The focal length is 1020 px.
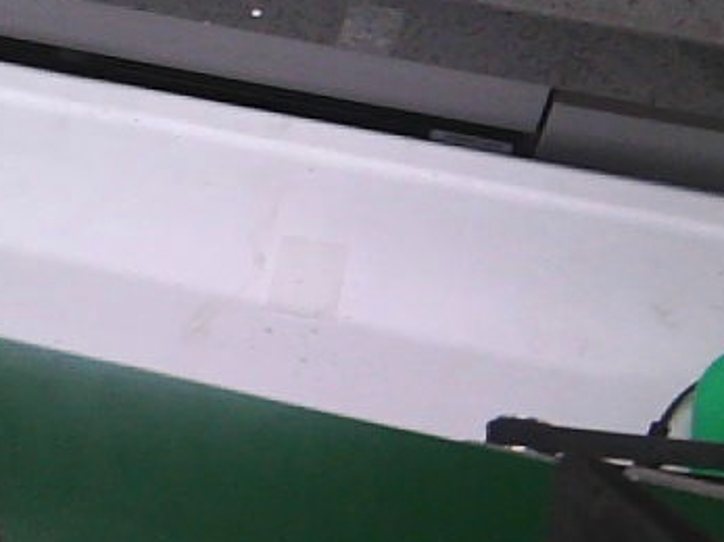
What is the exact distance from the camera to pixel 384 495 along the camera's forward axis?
31.9cm

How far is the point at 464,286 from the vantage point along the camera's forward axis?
443 mm

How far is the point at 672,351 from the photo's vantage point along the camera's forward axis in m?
0.44

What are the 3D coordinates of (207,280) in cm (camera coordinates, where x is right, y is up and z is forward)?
(-6.5, -0.4, 43.1)

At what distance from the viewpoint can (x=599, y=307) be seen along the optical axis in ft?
1.46

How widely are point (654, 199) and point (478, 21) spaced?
0.13m

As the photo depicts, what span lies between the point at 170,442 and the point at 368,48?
197mm

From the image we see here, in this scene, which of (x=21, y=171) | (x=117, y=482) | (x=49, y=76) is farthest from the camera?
(x=49, y=76)

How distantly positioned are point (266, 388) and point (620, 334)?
14.9 centimetres

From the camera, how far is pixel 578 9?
408 mm

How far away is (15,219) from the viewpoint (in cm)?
43.7

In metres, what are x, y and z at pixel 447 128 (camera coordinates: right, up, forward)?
(0.040, 0.068, 0.494)

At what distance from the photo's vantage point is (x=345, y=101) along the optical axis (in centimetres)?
48.9

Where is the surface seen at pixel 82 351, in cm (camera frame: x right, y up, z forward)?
(-11.2, -3.2, 40.5)

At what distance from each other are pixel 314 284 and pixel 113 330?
86 millimetres

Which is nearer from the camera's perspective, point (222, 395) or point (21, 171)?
point (222, 395)

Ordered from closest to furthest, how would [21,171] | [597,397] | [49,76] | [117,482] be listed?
[117,482]
[597,397]
[21,171]
[49,76]

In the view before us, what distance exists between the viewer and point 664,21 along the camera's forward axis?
408mm

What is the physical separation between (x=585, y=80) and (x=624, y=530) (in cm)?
35.5

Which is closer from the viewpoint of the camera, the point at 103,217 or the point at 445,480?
the point at 445,480

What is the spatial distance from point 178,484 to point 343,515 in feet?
0.17

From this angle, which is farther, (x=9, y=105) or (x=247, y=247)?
(x=9, y=105)

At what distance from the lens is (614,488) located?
104mm
